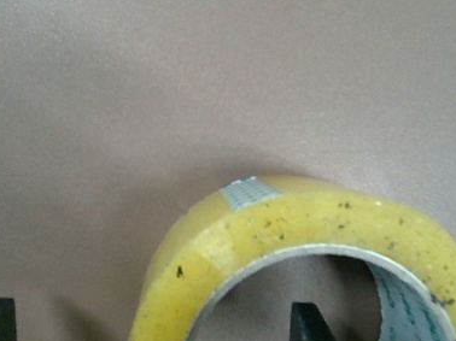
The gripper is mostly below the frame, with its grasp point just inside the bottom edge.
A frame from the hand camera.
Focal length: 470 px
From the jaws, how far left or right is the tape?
right: 83 mm
